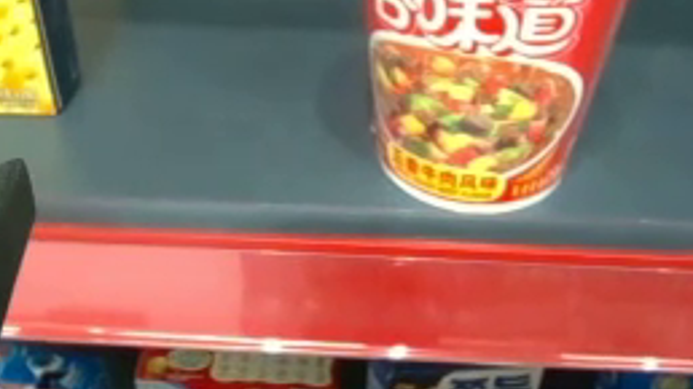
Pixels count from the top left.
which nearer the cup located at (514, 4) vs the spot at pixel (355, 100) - The cup located at (514, 4)
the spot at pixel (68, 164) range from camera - 30.0 cm
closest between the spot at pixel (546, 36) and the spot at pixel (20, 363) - The spot at pixel (546, 36)
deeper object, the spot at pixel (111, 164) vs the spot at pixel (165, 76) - The spot at pixel (165, 76)
